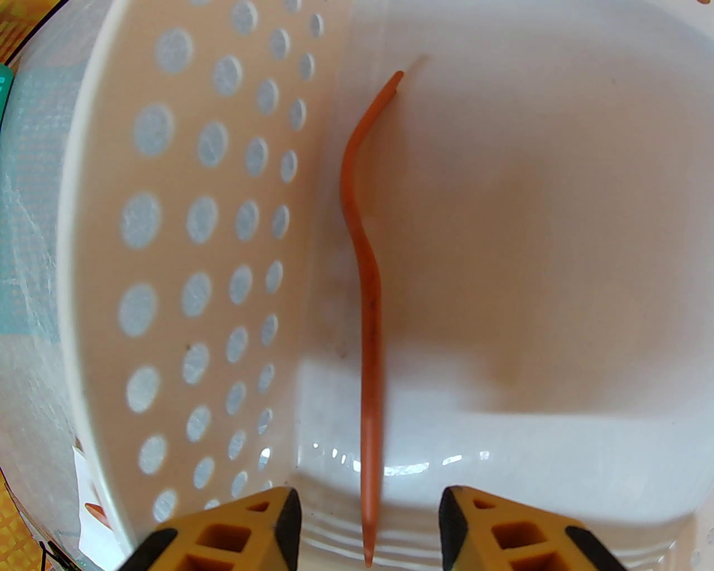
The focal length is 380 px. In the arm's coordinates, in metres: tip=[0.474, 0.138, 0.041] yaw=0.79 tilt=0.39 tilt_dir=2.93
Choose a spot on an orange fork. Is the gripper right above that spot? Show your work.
Orange fork: at (372, 361)
Spot straight below the gripper: (390, 437)
Gap right in the picture ≈ -0.005 m
Gap up in the picture ≈ 0.028 m
Picture right, in the arm's axes = (cos(yaw), sin(yaw)) = (cos(0.79), sin(0.79)) = (0.704, 0.710)
Picture up, in the arm's axes = (-sin(yaw), cos(yaw)) = (-0.710, 0.704)
Move = gap right × picture right + gap up × picture up = -0.005 × (0.704, 0.710) + 0.028 × (-0.710, 0.704) = (-0.023, 0.016) m
New position = tip + move = (0.474, 0.138) + (-0.023, 0.016) = (0.451, 0.154) m
Distance to move = √((-0.023)² + 0.016²) = 0.028 m
Lined up (within 0.02 m)? 0.028 ≥ 0.02, so no
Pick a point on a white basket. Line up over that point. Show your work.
White basket: at (536, 167)
Spot straight below the gripper: (390, 437)
Gap right in the picture ≈ 0.044 m
Gap up in the picture ≈ 0.086 m
Picture right, in the arm's axes = (cos(yaw), sin(yaw)) = (cos(0.79), sin(0.79)) = (0.704, 0.710)
Picture up, in the arm's axes = (-sin(yaw), cos(yaw)) = (-0.710, 0.704)
Move = gap right × picture right + gap up × picture up = 0.044 × (0.704, 0.710) + 0.086 × (-0.710, 0.704) = (-0.030, 0.092) m
New position = tip + move = (0.474, 0.138) + (-0.030, 0.092) = (0.444, 0.230) m
Distance to move = √((-0.030)² + 0.092²) = 0.097 m
Lined up before the move (within 0.02 m)? 0.097 ≥ 0.02, so no
